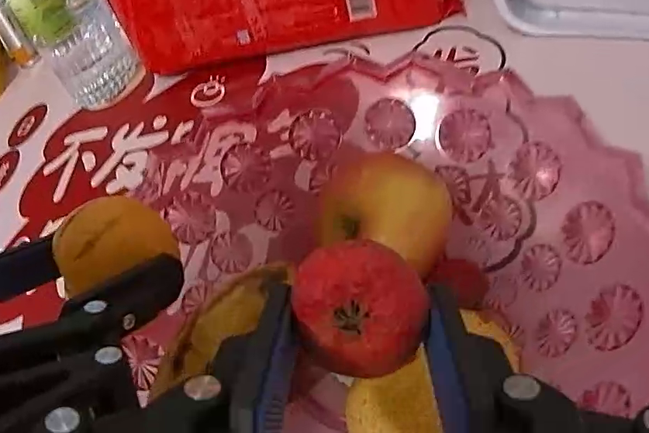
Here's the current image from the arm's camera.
Question: Suppose the gripper picks items starting from the bottom of the frame and working up. Which of the red apple at (362, 307) or the pear at (405, 424) does it pick second?
Answer: the red apple

Question: If a gradient fades the image to black at its top edge, which of the yellow-red apple at (389, 206) or the red apple at (362, 307) would be dimmed more?
Answer: the yellow-red apple

Question: With a depth crop keeping only points farther than some threshold, which of the yellow-red apple at (389, 206) or the red apple at (362, 307) could be kept while the other is removed?
Answer: the yellow-red apple

